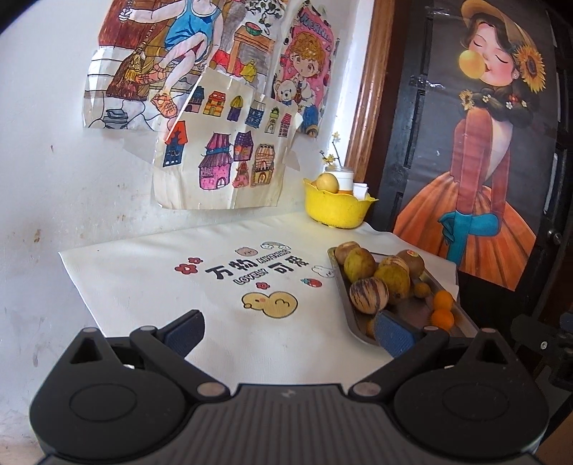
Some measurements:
shallower of the spot at column 382, row 66 and the white wall at pixel column 72, row 161	white wall at pixel column 72, row 161
more remote of the spot at column 134, row 342 and the white printed cloth at pixel column 222, row 315	white printed cloth at pixel column 222, row 315
the white printed cloth at pixel column 222, row 315 / the white wall at pixel column 72, row 161 distance (m)	0.297
